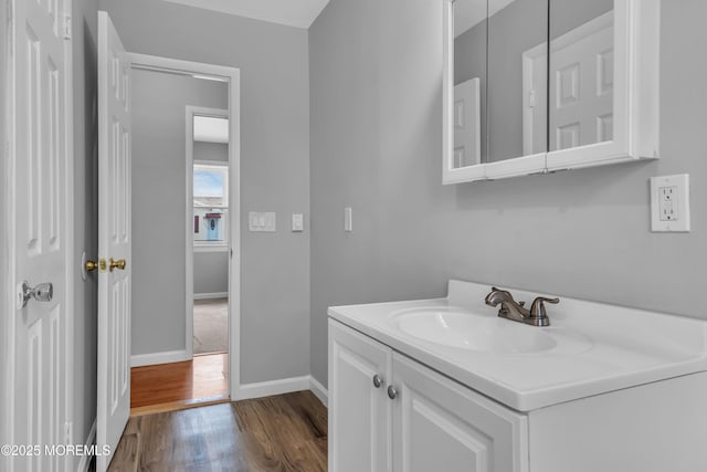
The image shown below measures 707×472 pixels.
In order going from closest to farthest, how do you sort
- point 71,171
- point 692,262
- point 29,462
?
point 692,262
point 29,462
point 71,171

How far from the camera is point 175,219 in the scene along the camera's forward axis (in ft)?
11.7

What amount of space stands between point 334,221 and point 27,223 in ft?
5.52

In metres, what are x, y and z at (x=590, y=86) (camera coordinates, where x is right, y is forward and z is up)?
(0.58, 1.08, 0.37)

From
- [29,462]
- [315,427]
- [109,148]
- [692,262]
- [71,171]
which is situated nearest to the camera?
[692,262]

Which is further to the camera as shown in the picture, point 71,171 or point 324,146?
point 324,146

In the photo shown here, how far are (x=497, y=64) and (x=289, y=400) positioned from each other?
89.5 inches

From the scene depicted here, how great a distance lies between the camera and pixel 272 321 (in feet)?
9.52

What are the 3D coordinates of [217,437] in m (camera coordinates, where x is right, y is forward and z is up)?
(-0.70, 2.26, -1.03)

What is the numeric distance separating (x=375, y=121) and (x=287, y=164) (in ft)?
3.17

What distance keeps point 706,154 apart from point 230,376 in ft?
8.66

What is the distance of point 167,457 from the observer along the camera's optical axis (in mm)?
2053

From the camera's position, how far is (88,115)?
6.64 feet

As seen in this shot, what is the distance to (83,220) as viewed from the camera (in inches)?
75.7

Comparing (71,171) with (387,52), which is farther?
(387,52)

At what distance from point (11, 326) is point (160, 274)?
2.68 meters

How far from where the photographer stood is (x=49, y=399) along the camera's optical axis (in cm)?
131

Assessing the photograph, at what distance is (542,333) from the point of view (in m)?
1.09

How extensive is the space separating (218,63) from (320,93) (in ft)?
2.21

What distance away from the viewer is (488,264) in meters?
1.46

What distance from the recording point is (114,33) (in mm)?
2090

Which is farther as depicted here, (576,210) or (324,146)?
(324,146)

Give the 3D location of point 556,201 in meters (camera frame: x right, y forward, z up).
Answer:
(0.56, 1.21, 0.09)
